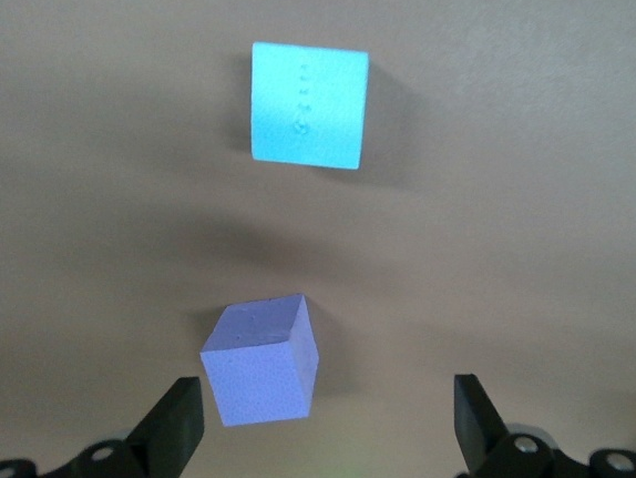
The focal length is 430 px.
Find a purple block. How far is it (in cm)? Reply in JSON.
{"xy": [259, 353], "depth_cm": 26.2}
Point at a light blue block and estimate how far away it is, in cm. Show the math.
Position in the image: (308, 91)
Edges: (301, 163), (311, 47)
Size in the image = √((311 − 301)² + (163 − 47)²) = 116 px
True size ≈ 5.8 cm
Depth = focal length × true size / size in the image = 430 × 5.8 / 116 = 21.5 cm
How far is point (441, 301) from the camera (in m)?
0.32
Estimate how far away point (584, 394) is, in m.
0.34
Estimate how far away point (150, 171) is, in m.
0.29
